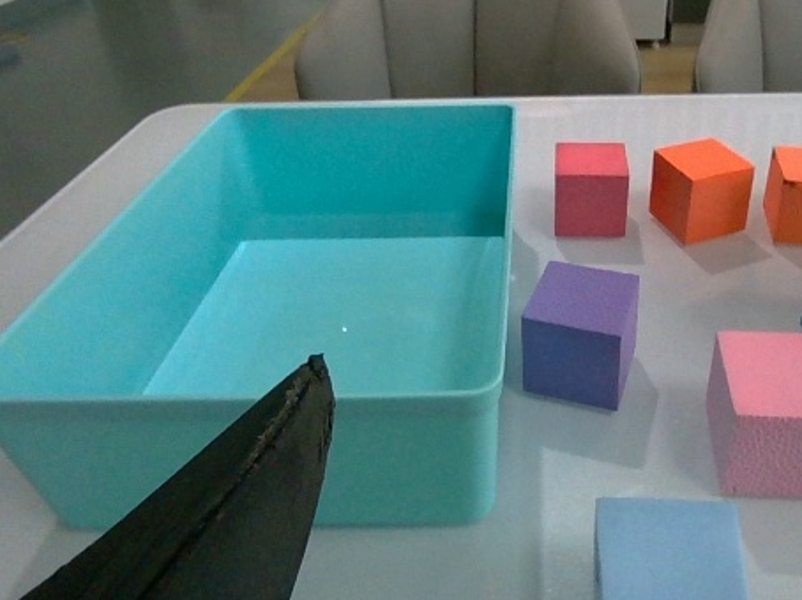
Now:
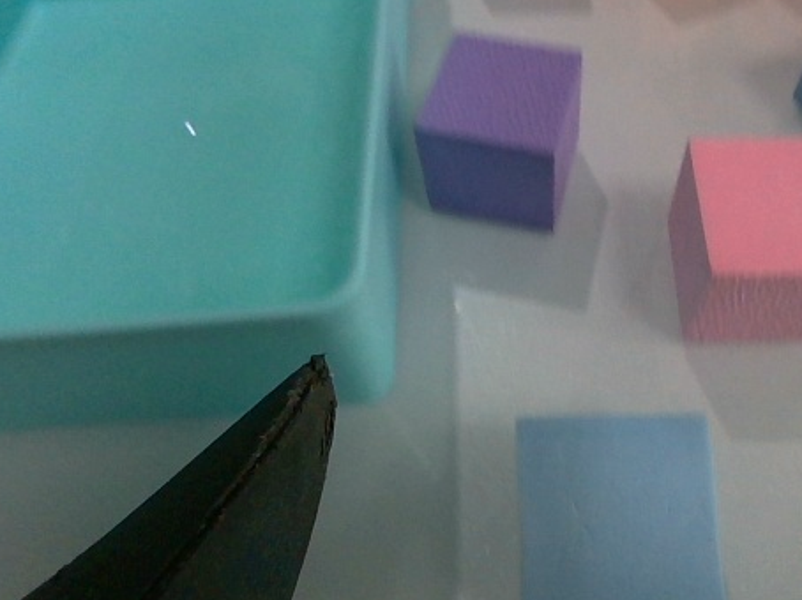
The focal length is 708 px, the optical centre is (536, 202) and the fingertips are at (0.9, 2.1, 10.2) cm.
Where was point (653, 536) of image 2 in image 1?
[698, 577]
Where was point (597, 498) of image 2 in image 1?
[656, 551]
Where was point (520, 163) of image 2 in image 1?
[596, 345]
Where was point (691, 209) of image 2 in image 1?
[720, 378]
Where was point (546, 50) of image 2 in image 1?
[614, 272]
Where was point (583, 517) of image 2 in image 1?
[646, 563]
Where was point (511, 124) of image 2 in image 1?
[590, 317]
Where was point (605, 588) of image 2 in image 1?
out of view
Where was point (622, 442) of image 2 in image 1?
[674, 516]
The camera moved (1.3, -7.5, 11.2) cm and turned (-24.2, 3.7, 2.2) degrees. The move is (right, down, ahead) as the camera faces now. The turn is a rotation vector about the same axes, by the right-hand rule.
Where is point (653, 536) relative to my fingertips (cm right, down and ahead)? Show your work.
Match in image 1: (698, 577)
Lens distortion: small
Without the rotation = (698, 577) rotated by (24.2, -3.7, -2.2) degrees = (642, 241)
Disparity in y = 241 - 536 = -295 px
Pixels from centre = 241 - 202 = 39 px
Depth = (focal length × move down - pixels from centre × move ahead) / disparity = (708 × (-7.5) - 39 × 11.2) / (-295) = (-5310 - 436.8) / (-295) = -5746.8 / (-295) = 19.5 cm
Right of the camera = (x - centre x) × depth / focal length = (653 - 536) × 19.5 / 708 = 3.2 cm
Down from the camera = (y - centre y) × depth / focal length = (536 - 202) × 19.5 / 708 = 9.2 cm
Offset = (right, down, depth) - fingertips = (3.2, 9.2, 19.5) - (0.9, 2.1, 10.2) = (2.3, 7.1, 9.3) cm
Between the fingers? no
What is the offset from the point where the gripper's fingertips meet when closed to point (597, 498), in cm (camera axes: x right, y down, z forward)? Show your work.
Match in image 1: (656, 551)
Lens distortion: small
Without the rotation = (656, 551) rotated by (24.2, -3.7, -2.2) degrees = (606, 222)
Disparity in y = 222 - 498 = -276 px
Pixels from centre = 222 - 202 = 20 px
Depth = (focal length × move down - pixels from centre × move ahead) / disparity = (708 × (-7.5) - 20 × 11.2) / (-276) = (-5310 - 224) / (-276) = -5534 / (-276) = 20.1 cm
Right of the camera = (x - centre x) × depth / focal length = (597 - 536) × 20.1 / 708 = 1.7 cm
Down from the camera = (y - centre y) × depth / focal length = (498 - 202) × 20.1 / 708 = 8.4 cm
Offset = (right, down, depth) - fingertips = (1.7, 8.4, 20.1) - (0.9, 2.1, 10.2) = (0.8, 6.3, 9.9) cm
Between the fingers? no
